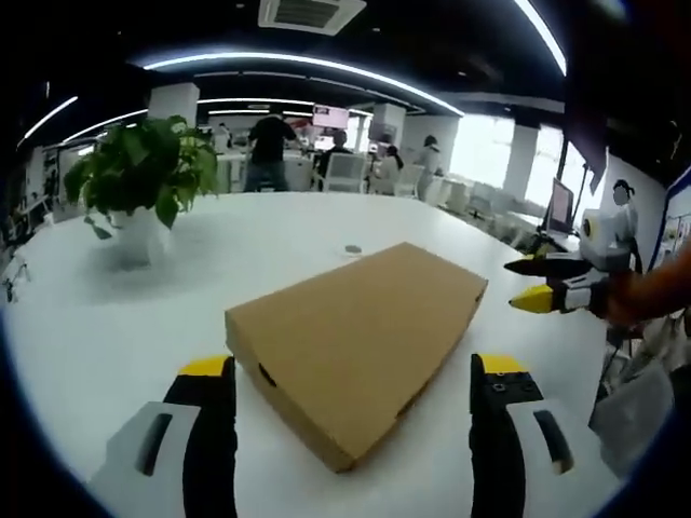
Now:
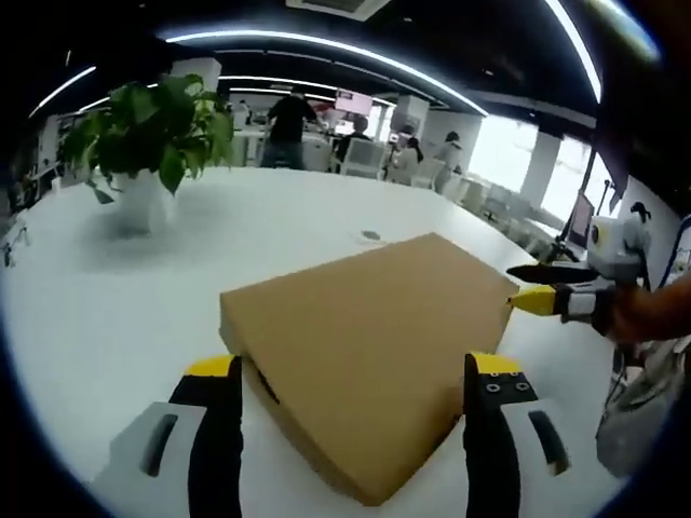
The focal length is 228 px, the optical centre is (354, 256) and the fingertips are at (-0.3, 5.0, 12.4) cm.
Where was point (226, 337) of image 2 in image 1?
[233, 348]
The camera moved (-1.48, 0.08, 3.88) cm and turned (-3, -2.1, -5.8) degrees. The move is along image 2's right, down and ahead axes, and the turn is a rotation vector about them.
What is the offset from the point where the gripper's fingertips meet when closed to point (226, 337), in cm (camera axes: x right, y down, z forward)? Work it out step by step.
In image 1: (233, 348)
Lens distortion: large, but it has little effect on this depth
Without the rotation = (233, 348) rotated by (3, 2.1, 5.8) degrees = (238, 321)
Disparity in y = 321 - 337 = -16 px
Pixels from centre = 321 - 256 = 65 px
Depth = (focal length · move down - pixels from centre · move ahead) / disparity = (228 · 0.08 - 65 · 3.88) / (-16) = (18.24 - 252.2) / (-16) = -233.96 / (-16) = 14.6 cm
Right of the camera ≈ -9.8 cm
Down from the camera ≈ 6.1 cm
Offset = (right, down, depth) - fingertips = (-9.8, 6.1, 14.6) - (-0.3, 5.0, 12.4) = (-9.5, 1.1, 2.2) cm
Is that point where the fingertips would close? no
